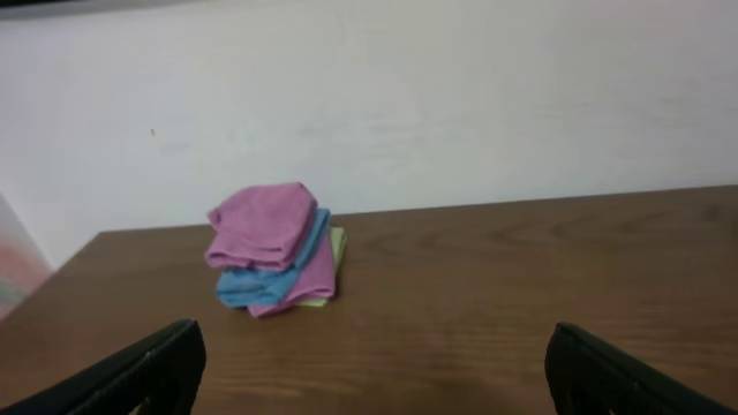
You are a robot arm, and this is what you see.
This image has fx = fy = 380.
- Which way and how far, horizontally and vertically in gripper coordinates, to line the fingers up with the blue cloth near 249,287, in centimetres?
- It's 14.9 centimetres left and 21.4 centimetres down in the gripper's frame.
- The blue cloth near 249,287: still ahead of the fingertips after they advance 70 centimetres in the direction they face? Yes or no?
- no
